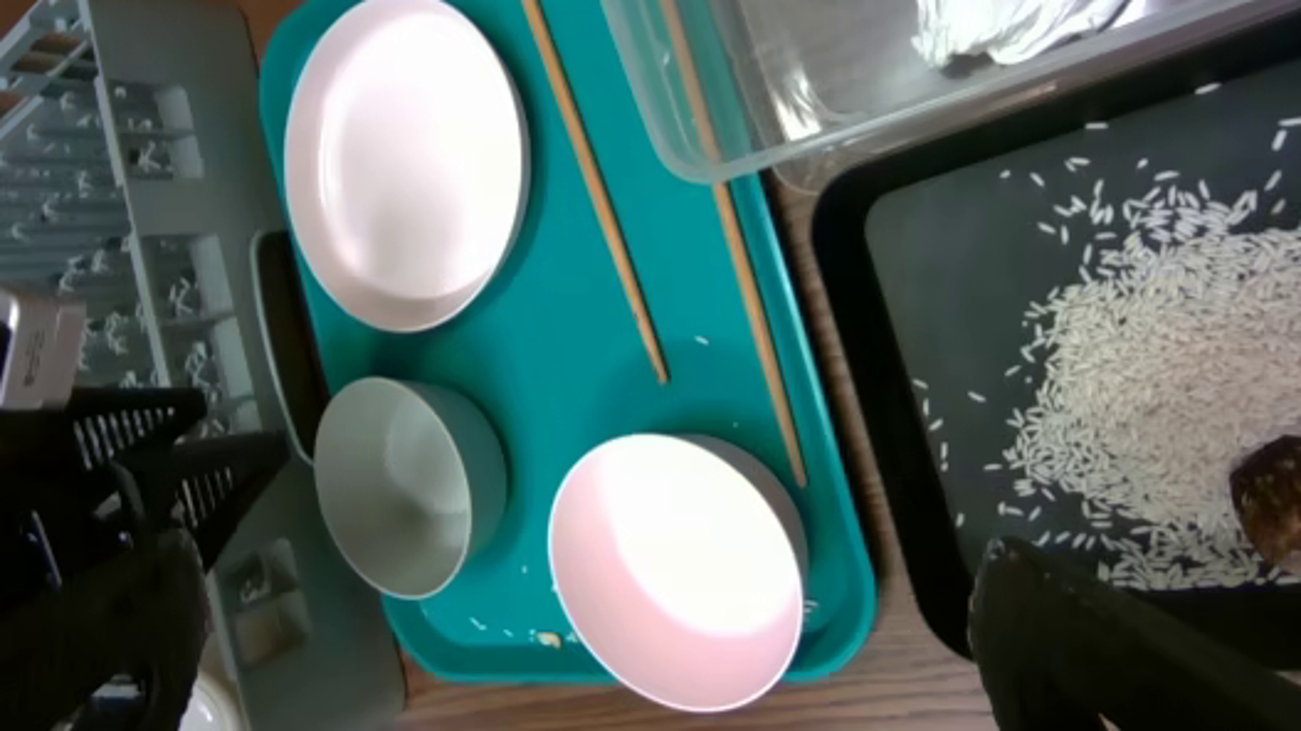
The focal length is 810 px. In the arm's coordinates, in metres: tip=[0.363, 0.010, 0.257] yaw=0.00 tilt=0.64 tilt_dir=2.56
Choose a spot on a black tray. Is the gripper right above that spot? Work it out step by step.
Black tray: pixel (919, 216)
Going straight down, the gripper lands at: (937, 319)
Gap right in the picture ≈ -0.009 m
Gap up in the picture ≈ 0.040 m
Picture right, in the arm's axes = (cos(yaw), sin(yaw)) = (cos(0.00), sin(0.00)) = (1.000, 0.000)
Picture up, in the arm's axes = (-sin(yaw), cos(yaw)) = (0.000, 1.000)
Move = gap right · picture right + gap up · picture up = -0.009 · (1.000, 0.000) + 0.040 · (0.000, 1.000) = (-0.009, 0.040) m
Target = tip + move = (0.363, 0.010) + (-0.009, 0.040) = (0.354, 0.050) m
Length of the move = √((-0.009)² + 0.040²) = 0.041 m
Lined up (within 0.02 m)? 0.041 ≥ 0.02, so no
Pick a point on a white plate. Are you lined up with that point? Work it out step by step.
White plate: pixel (403, 127)
Going straight down, the gripper lands at: (937, 319)
Gap right in the picture ≈ -0.288 m
Gap up in the picture ≈ 0.088 m
Picture right, in the arm's axes = (cos(yaw), sin(yaw)) = (cos(0.00), sin(0.00)) = (1.000, 0.000)
Picture up, in the arm's axes = (-sin(yaw), cos(yaw)) = (0.000, 1.000)
Move = gap right · picture right + gap up · picture up = -0.288 · (1.000, 0.000) + 0.088 · (0.000, 1.000) = (-0.288, 0.088) m
Target = tip + move = (0.363, 0.010) + (-0.288, 0.088) = (0.075, 0.098) m
Length of the move = √((-0.288)² + 0.088²) = 0.301 m
Lined up (within 0.02 m)? 0.301 ≥ 0.02, so no
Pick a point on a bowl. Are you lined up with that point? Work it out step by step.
Bowl: pixel (677, 534)
Going straight down, the gripper lands at: (937, 319)
Gap right in the picture ≈ -0.107 m
Gap up in the picture ≈ -0.110 m
Picture right, in the arm's axes = (cos(yaw), sin(yaw)) = (cos(0.00), sin(0.00)) = (1.000, 0.000)
Picture up, in the arm's axes = (-sin(yaw), cos(yaw)) = (0.000, 1.000)
Move = gap right · picture right + gap up · picture up = -0.107 · (1.000, 0.000) + (-0.110) · (0.000, 1.000) = (-0.107, -0.110) m
Target = tip + move = (0.363, 0.010) + (-0.107, -0.110) = (0.256, -0.100) m
Length of the move = √((-0.107)² + (-0.110)²) = 0.153 m
Lined up (within 0.02 m)? 0.153 ≥ 0.02, so no
